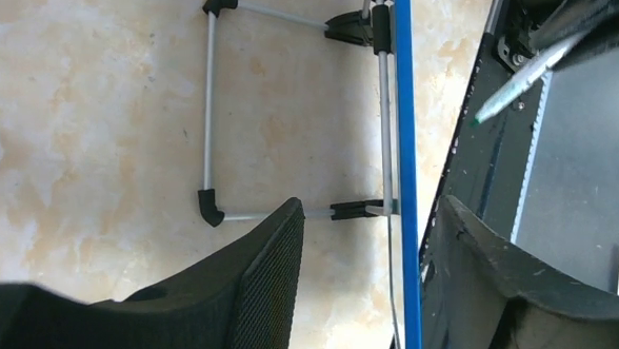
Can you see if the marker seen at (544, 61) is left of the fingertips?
no

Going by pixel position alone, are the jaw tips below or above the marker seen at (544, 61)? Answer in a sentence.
In the picture, the jaw tips are below the marker seen at (544, 61).

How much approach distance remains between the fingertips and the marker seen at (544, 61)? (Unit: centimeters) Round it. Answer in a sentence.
The approach depth from the fingertips to the marker seen at (544, 61) is about 11 cm.

